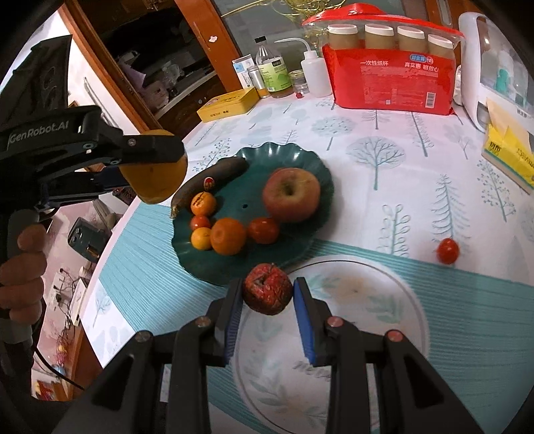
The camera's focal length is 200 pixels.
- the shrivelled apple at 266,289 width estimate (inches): 1
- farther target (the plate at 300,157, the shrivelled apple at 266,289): plate
